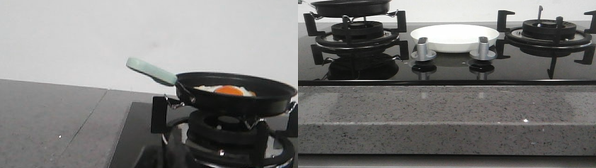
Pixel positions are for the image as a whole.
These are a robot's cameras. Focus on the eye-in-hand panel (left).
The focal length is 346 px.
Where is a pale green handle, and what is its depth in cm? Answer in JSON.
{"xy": [151, 70], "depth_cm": 38.6}
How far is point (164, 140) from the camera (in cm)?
46.3
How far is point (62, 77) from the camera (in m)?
0.741
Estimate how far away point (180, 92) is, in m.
0.436
